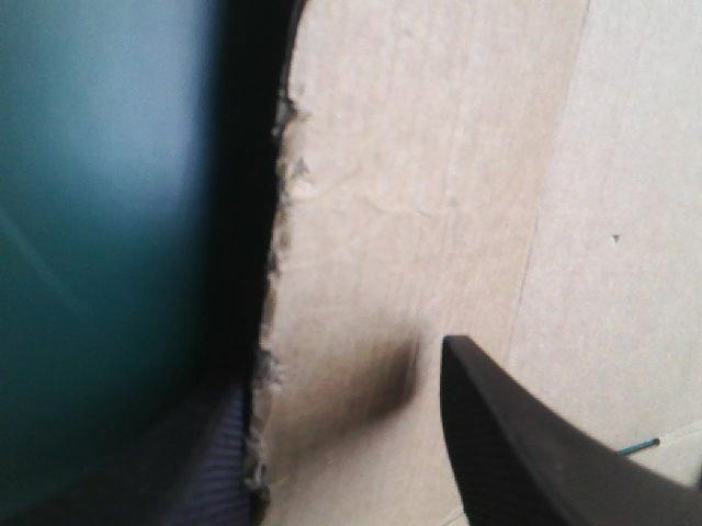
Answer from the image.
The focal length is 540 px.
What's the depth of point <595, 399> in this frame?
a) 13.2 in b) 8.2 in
b)
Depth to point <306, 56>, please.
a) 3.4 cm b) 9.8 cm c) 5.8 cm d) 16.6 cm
b)
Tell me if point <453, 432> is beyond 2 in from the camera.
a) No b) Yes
b)
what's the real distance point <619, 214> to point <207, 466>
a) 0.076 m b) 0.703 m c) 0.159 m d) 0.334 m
c)
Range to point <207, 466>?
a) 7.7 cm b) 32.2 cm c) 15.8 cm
a)
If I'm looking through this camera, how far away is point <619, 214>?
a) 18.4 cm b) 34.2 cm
a)
